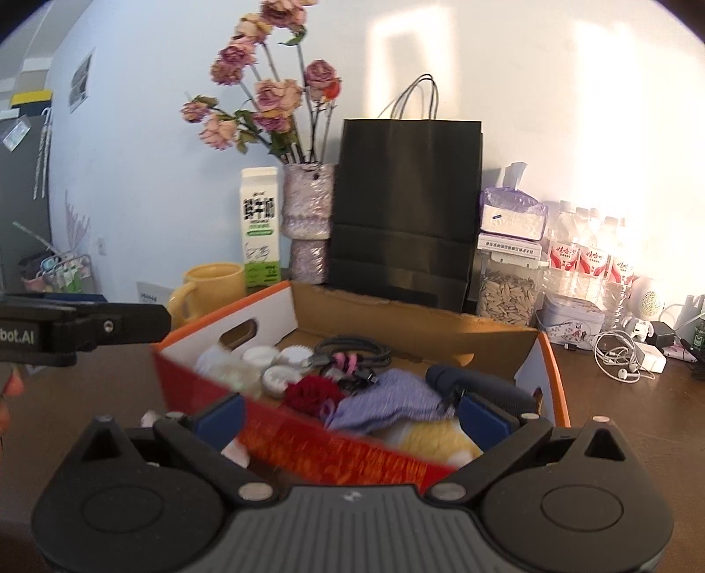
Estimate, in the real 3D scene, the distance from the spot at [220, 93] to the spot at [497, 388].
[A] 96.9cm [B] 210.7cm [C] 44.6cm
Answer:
A
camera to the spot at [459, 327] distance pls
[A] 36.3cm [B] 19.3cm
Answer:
A
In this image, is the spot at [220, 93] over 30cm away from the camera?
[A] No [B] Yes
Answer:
B
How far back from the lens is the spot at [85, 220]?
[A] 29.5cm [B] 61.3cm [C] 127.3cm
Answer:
C
